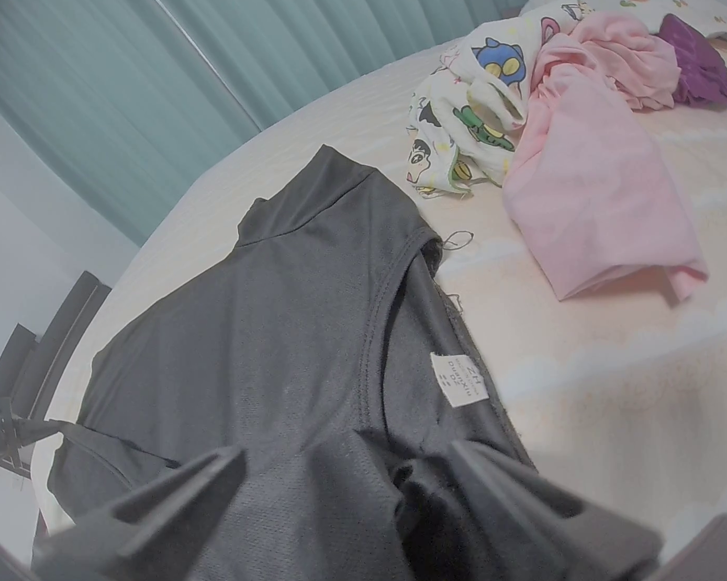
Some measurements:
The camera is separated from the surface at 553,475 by 77 mm.
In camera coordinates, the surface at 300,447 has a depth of 121 mm.
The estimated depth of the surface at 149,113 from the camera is 1168 mm.
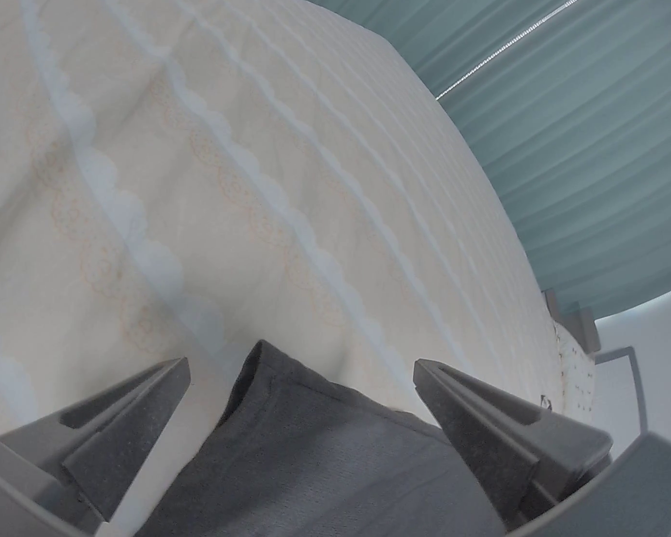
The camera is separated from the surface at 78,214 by 70 mm.
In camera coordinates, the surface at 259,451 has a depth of 93 mm.
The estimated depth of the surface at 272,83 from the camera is 186 mm.
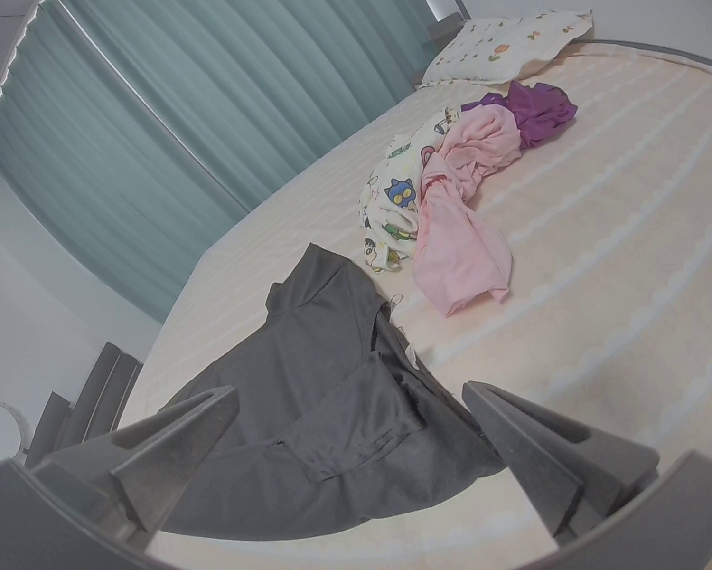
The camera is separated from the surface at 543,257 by 221 mm.
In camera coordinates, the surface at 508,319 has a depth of 211 mm.
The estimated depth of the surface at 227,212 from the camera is 1532 mm.
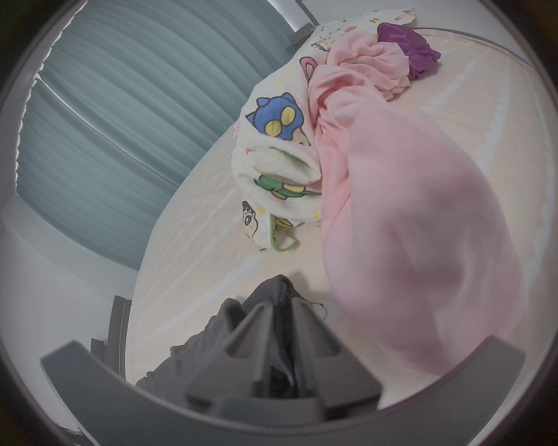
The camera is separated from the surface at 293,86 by 92 mm.
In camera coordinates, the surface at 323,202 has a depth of 89 mm.
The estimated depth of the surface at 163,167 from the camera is 1098 mm.
